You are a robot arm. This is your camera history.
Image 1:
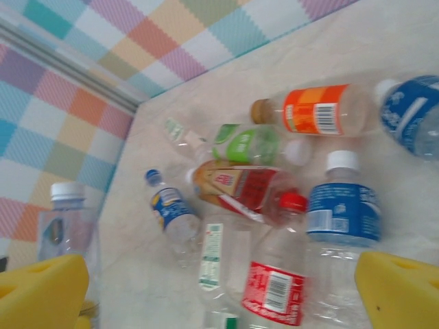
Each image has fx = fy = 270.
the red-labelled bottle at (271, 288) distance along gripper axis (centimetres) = 10.9
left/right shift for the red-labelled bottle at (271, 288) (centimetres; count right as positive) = +5.0
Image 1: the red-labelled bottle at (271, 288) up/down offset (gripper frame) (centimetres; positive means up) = -14.4
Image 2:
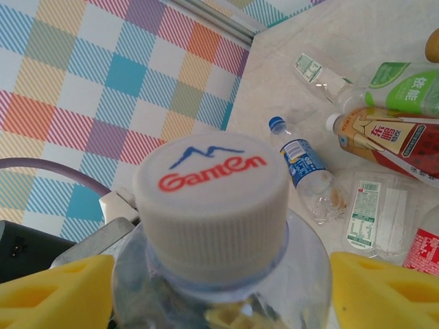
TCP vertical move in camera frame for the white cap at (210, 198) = up
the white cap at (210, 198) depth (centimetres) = 5.7
